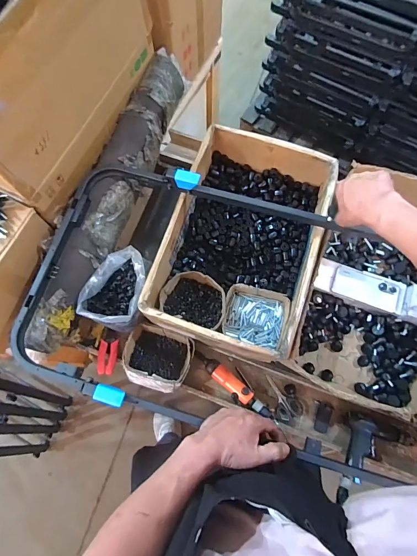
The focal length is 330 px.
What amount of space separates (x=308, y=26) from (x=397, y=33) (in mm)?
332

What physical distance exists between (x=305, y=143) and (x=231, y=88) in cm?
68.8

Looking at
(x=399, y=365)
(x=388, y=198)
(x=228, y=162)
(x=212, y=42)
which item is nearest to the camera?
(x=388, y=198)

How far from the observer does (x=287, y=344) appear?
68.5 cm

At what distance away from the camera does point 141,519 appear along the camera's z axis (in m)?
0.436

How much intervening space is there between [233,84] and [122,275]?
1721 mm

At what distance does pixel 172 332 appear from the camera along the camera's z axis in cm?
84.0

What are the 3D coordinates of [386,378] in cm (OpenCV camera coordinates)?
(43.2, 24.3, 79.4)

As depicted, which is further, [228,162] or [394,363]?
[228,162]

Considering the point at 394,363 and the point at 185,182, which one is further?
the point at 394,363

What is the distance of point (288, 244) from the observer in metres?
0.872

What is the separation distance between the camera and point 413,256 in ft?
1.487

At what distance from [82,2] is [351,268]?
81.9 centimetres

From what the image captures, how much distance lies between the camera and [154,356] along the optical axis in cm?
85.7

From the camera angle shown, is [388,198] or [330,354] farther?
[330,354]

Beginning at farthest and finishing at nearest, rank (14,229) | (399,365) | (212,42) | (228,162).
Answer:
(212,42) > (228,162) > (399,365) > (14,229)

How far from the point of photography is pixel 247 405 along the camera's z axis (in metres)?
0.825

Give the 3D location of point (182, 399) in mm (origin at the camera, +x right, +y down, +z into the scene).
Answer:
(-114, 525, 1420)

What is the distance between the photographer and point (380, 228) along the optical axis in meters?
0.502

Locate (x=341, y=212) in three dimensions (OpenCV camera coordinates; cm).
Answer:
(24.1, -11.9, 59.1)

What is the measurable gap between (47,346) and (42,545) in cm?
112.9

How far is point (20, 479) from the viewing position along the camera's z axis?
4.515 feet

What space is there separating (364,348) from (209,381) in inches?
16.04
